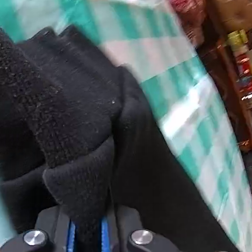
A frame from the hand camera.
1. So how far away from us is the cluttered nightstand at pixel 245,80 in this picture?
49.2 inches.
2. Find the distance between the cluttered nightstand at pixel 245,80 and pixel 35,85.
52.8 inches.
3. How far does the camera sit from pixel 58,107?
3.9 inches.
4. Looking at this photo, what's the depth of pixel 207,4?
51.1 inches.
